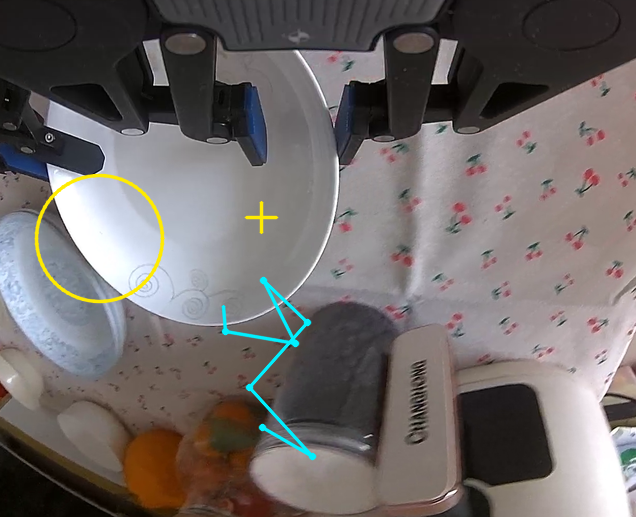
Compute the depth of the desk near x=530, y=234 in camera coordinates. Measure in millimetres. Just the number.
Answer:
210
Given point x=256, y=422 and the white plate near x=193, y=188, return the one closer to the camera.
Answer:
white plate near x=193, y=188
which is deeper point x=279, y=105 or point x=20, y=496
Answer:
point x=20, y=496
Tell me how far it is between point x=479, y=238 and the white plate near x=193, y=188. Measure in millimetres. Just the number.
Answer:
167
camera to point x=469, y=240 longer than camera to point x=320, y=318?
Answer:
no
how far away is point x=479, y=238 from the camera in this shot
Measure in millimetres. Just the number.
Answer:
219
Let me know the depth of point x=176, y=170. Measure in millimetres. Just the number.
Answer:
191
